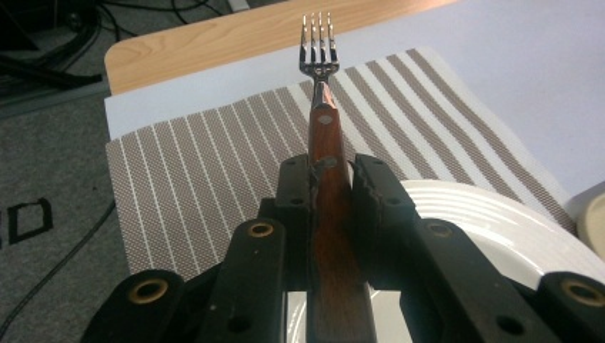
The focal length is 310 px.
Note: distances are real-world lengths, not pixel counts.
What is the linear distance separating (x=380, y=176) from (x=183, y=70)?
266 millimetres

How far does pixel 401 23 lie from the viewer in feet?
1.03

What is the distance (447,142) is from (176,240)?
214 mm

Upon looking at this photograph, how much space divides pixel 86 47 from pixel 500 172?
4.520 ft

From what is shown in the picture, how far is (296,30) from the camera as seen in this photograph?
1.085 feet

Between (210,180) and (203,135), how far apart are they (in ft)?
0.13

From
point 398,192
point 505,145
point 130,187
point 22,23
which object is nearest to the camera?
point 398,192

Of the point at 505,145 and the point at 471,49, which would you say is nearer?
the point at 505,145

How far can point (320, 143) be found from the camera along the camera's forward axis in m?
0.14

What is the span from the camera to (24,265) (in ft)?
2.54

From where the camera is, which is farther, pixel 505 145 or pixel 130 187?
pixel 505 145

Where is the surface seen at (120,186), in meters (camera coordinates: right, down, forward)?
(-0.127, 0.011, 0.216)

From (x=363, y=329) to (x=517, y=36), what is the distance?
0.36 metres

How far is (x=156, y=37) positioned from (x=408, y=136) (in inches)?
10.65

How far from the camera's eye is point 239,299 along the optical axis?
0.177 ft

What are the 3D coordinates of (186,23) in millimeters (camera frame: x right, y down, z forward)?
(-454, -584, 1215)

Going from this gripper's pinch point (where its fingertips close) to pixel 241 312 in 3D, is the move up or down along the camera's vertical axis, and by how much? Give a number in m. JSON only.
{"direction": "down", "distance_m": 0.017}

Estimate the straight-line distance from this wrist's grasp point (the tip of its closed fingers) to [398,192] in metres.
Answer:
0.03

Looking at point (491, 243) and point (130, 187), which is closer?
point (491, 243)

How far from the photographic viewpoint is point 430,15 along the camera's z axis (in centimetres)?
32.4

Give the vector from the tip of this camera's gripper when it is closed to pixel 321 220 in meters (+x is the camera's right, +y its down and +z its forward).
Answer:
(-0.004, 0.009, -0.017)

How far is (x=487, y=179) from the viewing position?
23.1 centimetres

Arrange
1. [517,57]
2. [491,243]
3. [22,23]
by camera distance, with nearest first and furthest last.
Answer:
[491,243]
[517,57]
[22,23]

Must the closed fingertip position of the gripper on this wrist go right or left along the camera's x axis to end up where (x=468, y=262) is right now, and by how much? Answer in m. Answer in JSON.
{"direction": "right", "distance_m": 0.023}

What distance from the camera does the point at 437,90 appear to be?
0.27 m

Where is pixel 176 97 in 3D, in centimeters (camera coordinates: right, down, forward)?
(-10.3, -6.0, 25.4)

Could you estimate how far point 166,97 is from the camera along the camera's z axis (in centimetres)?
25.4
